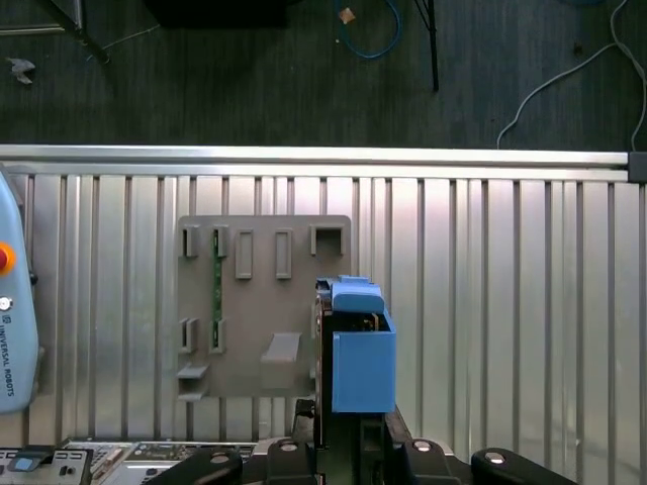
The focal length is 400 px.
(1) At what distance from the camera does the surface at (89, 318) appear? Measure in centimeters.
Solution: 48.0
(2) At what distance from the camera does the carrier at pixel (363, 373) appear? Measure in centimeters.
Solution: 12.1
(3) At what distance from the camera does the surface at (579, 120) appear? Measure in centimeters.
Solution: 133.3
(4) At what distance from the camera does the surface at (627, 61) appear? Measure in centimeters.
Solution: 134.1
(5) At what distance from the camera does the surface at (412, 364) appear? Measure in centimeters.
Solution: 48.6
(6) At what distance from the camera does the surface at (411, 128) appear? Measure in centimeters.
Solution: 131.5
